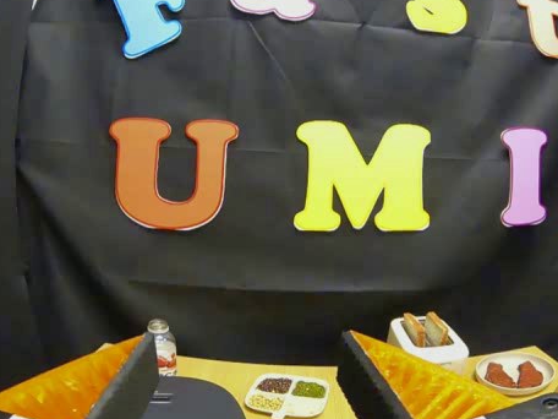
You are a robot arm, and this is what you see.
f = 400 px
how far away is the divided snack dish located at 288,393 from the camera in this shot
No need to be exact. Answer: Close to 0.70 meters.
how far away is the toaster located at 426,338 from the camera in this shot
No need to be exact. Answer: Close to 0.66 meters.
how far away is the plate located at 515,373 from the camera in this shot
No need to be exact. Answer: Close to 0.69 meters.
how far away is the point at 23,77 from the camera in this shot
No need to be exact. Answer: Close to 0.81 meters.
how far away is the point at 39,391 from the camera in this shot
No need to be exact. Answer: Close to 0.08 meters.
how far away is the point at 373,161 from the camera in this shot
No need to be exact. Answer: Close to 0.91 meters.
